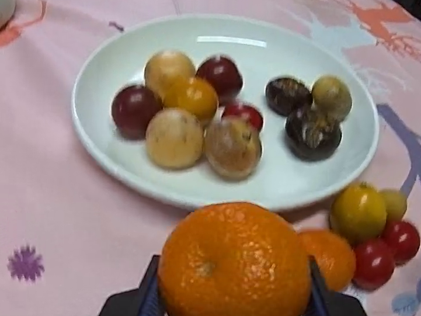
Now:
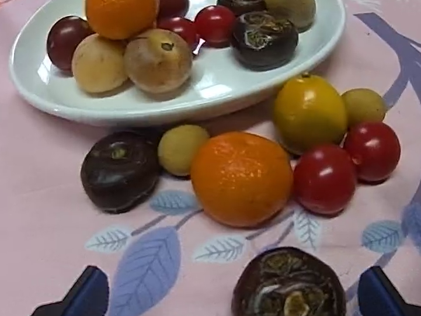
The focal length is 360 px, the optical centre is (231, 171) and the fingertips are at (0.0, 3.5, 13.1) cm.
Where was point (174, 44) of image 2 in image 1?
[251, 135]
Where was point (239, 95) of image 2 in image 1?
[307, 192]
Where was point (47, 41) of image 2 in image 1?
[113, 103]
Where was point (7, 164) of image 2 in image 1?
[77, 228]
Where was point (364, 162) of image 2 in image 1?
[398, 252]
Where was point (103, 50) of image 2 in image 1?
[185, 131]
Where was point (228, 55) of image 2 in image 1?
[281, 142]
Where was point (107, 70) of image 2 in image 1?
[189, 151]
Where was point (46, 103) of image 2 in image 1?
[121, 171]
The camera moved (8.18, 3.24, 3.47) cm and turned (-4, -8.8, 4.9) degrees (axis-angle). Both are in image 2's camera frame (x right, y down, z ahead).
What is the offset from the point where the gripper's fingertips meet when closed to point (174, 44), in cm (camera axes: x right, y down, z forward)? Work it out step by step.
In image 1: (251, 135)
Lens distortion: small
Without the rotation = (251, 135) rotated by (4, 8.8, -4.9) degrees = (303, 104)
Shift in x = 303 - 174 = 129 px
Pixels from centre = 303 - 231 = 72 px
Depth = (focal length × move right - pixels from centre × move ahead) / shift = (360 × 8.18 - 72 × 3.47) / 129 = (2944.8 - 249.84) / 129 = 2694.96 / 129 = 20.9 cm
Right of the camera ≈ -3.5 cm
Down from the camera ≈ -7.8 cm
From the fingertips = (right, down, depth) - fingertips = (-3.5, -7.8, 20.9) - (0.0, 3.5, 13.1) = (-3.5, -11.3, 7.8) cm
Between the fingers? no
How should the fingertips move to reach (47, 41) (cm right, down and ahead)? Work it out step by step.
In image 1: (113, 103)
Lens distortion: too large to triangulate
Depth ≈ 22.2 cm
Right of the camera ≈ -13.2 cm
Down from the camera ≈ -9.4 cm
From the fingertips = (right, down, depth) - fingertips = (-13.2, -9.4, 22.2) - (0.0, 3.5, 13.1) = (-13.2, -12.9, 9.1) cm
Between the fingers? no
